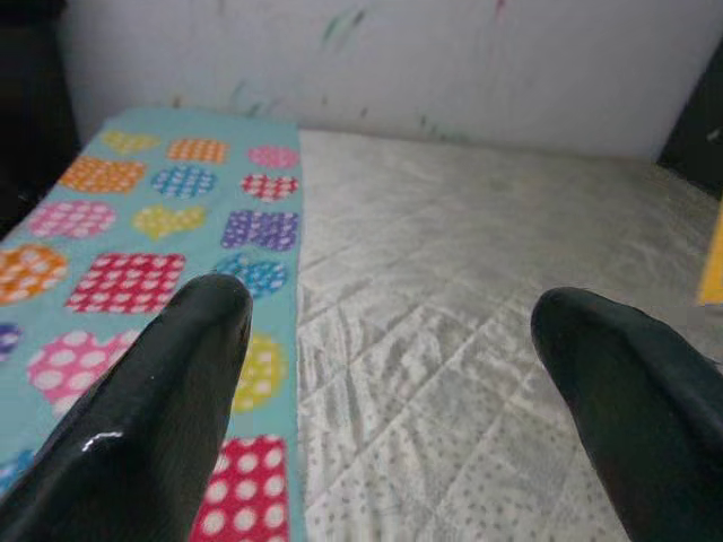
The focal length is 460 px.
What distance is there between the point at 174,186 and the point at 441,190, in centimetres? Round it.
63cm
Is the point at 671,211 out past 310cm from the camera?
no
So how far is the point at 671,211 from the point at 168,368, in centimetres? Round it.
152cm
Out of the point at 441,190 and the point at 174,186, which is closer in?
the point at 174,186
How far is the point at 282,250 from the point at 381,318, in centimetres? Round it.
24cm
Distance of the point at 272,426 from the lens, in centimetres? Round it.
53cm
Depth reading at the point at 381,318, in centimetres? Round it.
72cm
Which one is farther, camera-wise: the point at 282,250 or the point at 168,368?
the point at 282,250
